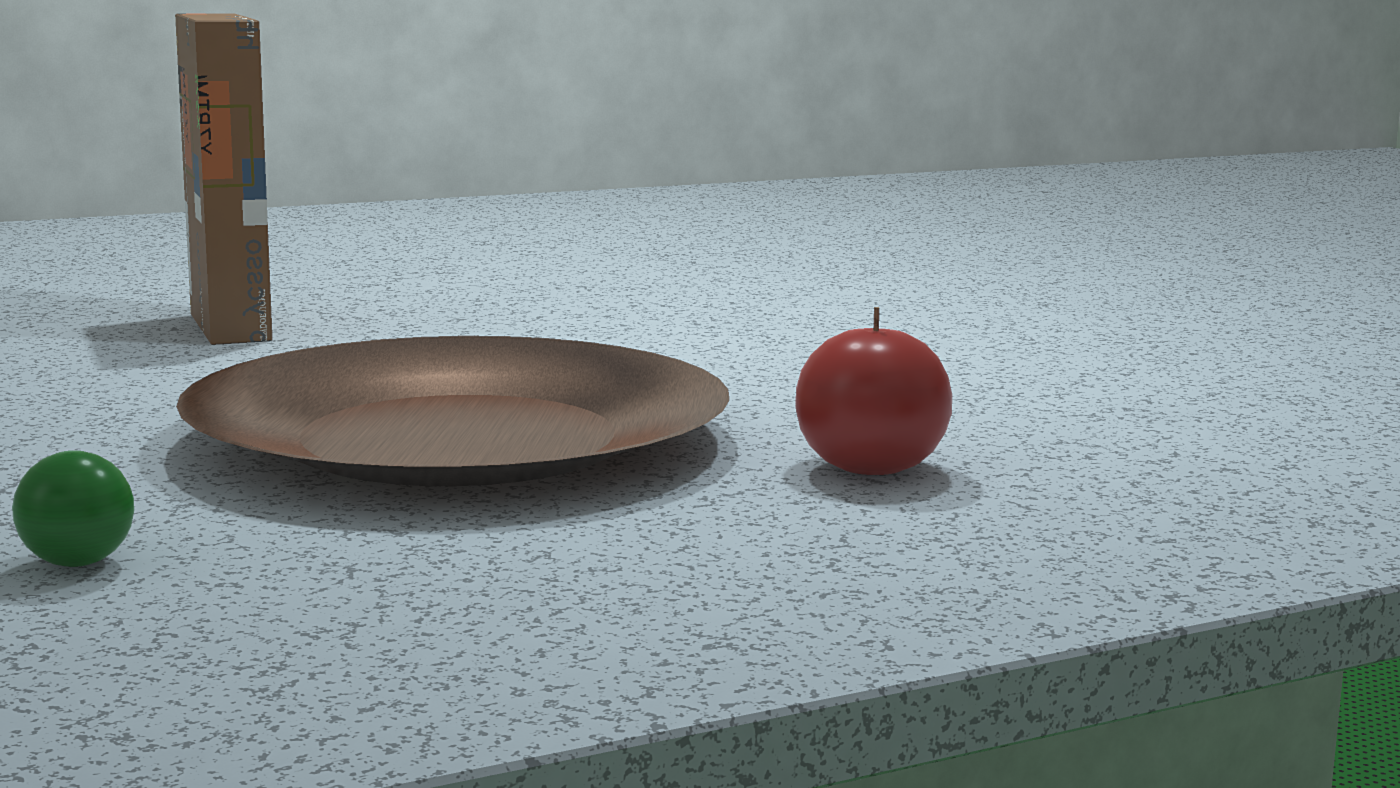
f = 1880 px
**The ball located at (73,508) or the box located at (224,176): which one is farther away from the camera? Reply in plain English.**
It would be the box.

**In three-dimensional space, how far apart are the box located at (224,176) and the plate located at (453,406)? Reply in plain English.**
Straight line: 232 millimetres.

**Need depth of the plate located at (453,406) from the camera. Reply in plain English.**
The depth is 922 millimetres.

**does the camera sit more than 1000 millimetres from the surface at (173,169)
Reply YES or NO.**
YES

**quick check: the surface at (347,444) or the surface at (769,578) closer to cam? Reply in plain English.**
The surface at (769,578), by the look of it.

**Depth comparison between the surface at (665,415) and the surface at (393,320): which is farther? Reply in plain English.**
The surface at (393,320) is farther.

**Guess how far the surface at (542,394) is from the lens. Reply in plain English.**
The surface at (542,394) sits about 943 millimetres away.

